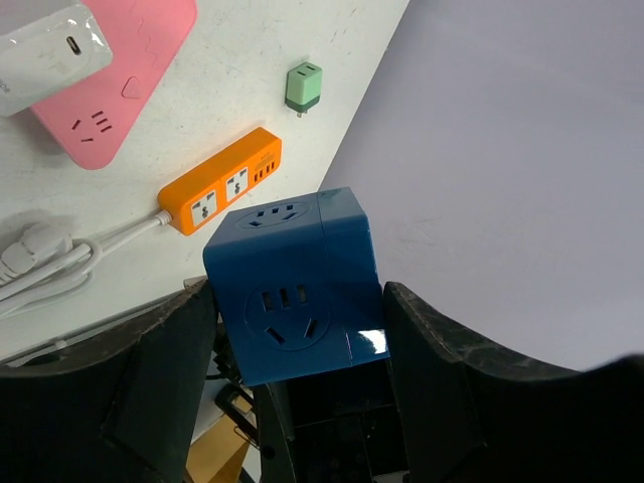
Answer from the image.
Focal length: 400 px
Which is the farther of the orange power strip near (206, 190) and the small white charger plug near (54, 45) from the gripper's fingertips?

The orange power strip

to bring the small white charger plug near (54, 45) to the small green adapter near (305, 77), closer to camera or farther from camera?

Farther

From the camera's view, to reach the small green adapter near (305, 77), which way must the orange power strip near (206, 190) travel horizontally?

Right

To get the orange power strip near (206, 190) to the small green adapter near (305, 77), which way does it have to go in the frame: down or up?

Up

